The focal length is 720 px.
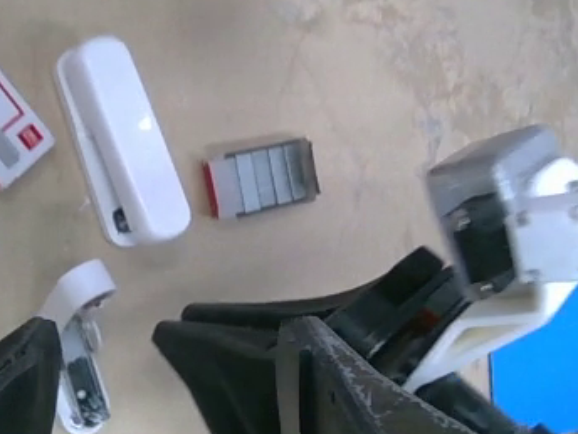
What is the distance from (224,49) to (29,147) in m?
0.148

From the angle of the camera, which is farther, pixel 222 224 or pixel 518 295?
pixel 222 224

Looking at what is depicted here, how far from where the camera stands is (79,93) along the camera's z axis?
13.48 inches

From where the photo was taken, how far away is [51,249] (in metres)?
0.356

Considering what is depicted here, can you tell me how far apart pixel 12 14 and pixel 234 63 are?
0.140 m

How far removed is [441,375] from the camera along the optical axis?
8.61 inches

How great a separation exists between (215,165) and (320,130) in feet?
0.331

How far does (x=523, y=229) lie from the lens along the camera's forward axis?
0.181m

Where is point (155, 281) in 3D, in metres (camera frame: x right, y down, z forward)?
(-0.075, 0.036, 0.397)

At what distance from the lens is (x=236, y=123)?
43.9 cm

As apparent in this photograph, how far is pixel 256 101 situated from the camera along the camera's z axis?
1.479 ft

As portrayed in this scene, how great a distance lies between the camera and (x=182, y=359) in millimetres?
291

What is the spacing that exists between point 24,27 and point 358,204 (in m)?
0.256

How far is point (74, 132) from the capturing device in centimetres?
36.2

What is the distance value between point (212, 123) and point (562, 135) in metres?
0.404

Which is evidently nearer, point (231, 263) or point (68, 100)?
point (68, 100)

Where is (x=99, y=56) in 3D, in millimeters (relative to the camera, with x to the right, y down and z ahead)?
(-91, -77, 337)

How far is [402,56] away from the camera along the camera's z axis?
54.8 centimetres

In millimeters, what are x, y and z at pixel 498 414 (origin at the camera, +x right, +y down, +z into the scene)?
(67, 64, 241)

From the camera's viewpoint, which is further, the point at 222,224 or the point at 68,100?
the point at 222,224

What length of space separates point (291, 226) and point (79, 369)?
17.2 centimetres

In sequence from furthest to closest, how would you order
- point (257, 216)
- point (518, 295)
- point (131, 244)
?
point (257, 216) > point (131, 244) > point (518, 295)

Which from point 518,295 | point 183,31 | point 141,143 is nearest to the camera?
point 518,295
